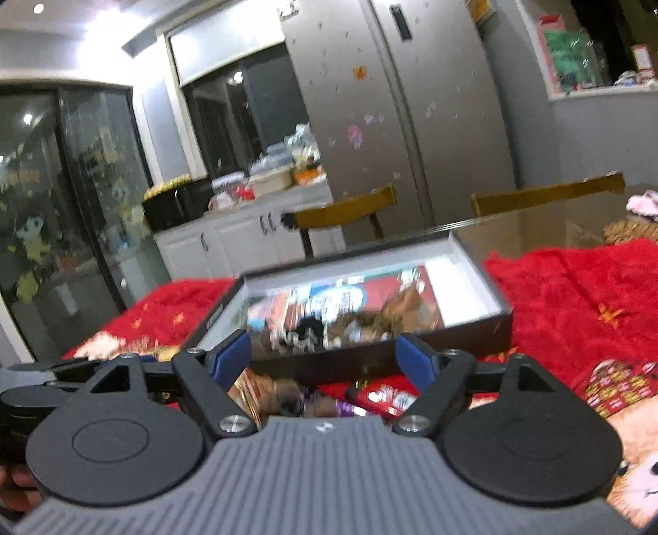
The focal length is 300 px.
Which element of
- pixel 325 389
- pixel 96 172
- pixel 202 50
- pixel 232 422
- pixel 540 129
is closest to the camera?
pixel 232 422

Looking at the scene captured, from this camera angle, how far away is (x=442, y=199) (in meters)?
1.327

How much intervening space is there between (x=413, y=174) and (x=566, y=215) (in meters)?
0.927

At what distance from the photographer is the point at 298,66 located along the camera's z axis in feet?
3.890

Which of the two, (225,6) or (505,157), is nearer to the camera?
(505,157)

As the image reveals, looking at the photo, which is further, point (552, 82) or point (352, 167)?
point (352, 167)

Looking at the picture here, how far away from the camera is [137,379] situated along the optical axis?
0.222 ft

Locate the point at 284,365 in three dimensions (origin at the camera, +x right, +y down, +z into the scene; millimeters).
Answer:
(-34, 85, 240)

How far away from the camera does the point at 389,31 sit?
3.533ft

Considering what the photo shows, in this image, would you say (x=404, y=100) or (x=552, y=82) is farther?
(x=404, y=100)

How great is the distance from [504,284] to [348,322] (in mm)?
175

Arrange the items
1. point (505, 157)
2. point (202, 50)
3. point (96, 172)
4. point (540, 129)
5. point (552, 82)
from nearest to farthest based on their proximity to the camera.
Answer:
1. point (552, 82)
2. point (540, 129)
3. point (505, 157)
4. point (96, 172)
5. point (202, 50)

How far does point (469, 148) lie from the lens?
4.034 ft

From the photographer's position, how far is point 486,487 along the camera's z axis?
35mm

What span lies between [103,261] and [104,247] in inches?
4.64

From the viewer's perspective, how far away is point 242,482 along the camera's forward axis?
0.130ft

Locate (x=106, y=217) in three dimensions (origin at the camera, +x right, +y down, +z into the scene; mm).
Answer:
(-1492, -301, 1686)

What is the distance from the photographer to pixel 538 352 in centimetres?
18.9

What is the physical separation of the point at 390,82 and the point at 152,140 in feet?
6.384

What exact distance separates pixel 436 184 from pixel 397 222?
25.1 centimetres

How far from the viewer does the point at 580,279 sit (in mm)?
233

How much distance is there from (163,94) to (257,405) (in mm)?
2607

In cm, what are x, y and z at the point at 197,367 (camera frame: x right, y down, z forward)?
(-3.7, 3.1, 8.0)
